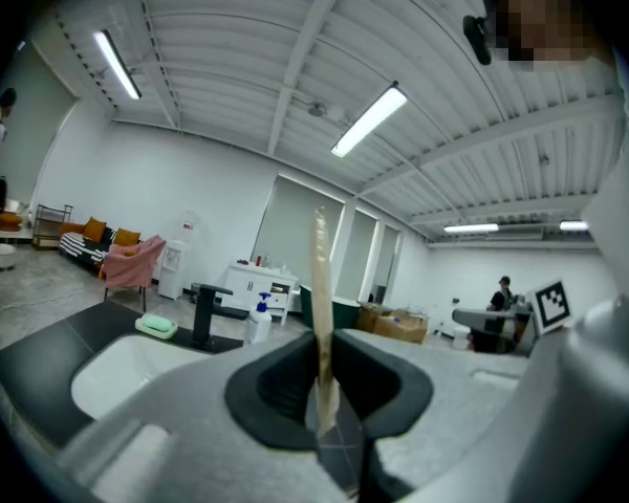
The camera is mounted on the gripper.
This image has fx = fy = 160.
Operator: Who is nearer to the camera, the point at column 405, row 140 or the point at column 319, row 145?
Robot: The point at column 405, row 140.
Operator: Who is nearer to the camera, the point at column 226, row 147 or the point at column 345, row 195?
Robot: The point at column 226, row 147.
Operator: Taking depth into account, what's the distance between the point at column 320, row 148 and the point at column 463, row 216 (meters)?
Robot: 3.36 m.
Operator: camera to the point at column 320, row 148 distance pls
Report lengths in meters.
Robot: 2.49 m.
Operator: Q: distance between the point at column 405, row 140 and the point at column 449, row 190 (meters)?
Robot: 1.47 m.
Operator: In the actual world, the point at column 319, row 145 is how far from the point at column 345, row 195 (meters)?
Robot: 1.41 m.
